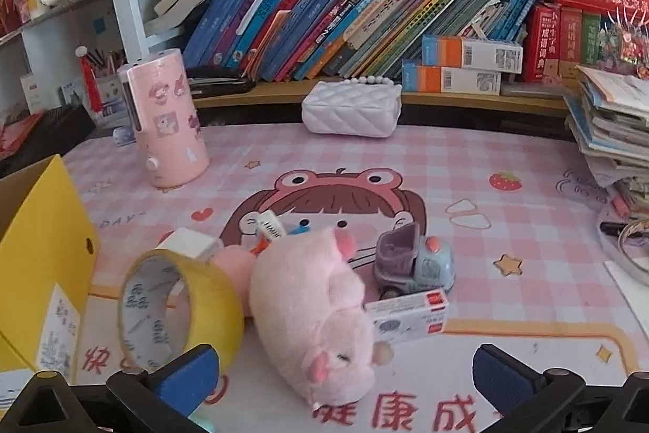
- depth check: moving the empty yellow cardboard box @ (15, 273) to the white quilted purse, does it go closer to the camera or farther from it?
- farther
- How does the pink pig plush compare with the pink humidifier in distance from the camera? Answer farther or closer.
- closer
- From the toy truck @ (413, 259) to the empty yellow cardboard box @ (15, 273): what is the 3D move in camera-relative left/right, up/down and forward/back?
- left 27.2 cm, down 1.0 cm and back 6.7 cm
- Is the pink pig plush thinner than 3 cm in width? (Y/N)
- N
